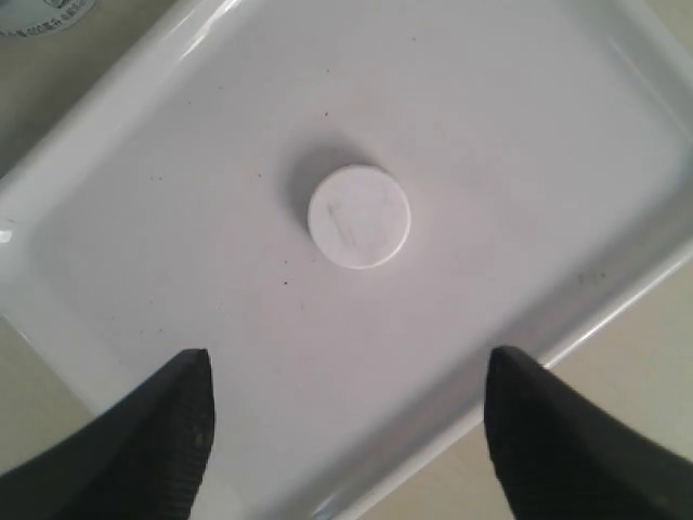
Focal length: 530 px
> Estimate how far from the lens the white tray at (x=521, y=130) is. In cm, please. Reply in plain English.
It's about 20.7 centimetres away.
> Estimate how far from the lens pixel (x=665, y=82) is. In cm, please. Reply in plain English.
It's about 19.8 centimetres away.
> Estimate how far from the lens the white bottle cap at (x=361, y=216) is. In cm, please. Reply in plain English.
It's about 20.6 centimetres away.
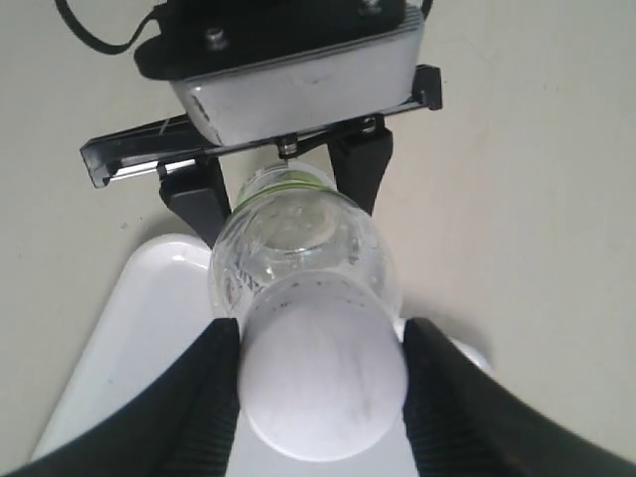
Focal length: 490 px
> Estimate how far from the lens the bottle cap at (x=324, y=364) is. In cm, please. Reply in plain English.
It's about 9.6 centimetres away.
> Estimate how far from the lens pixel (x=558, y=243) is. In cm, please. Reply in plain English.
It's about 38.6 centimetres away.
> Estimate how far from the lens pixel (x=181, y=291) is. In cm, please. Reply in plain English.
It's about 32.0 centimetres away.
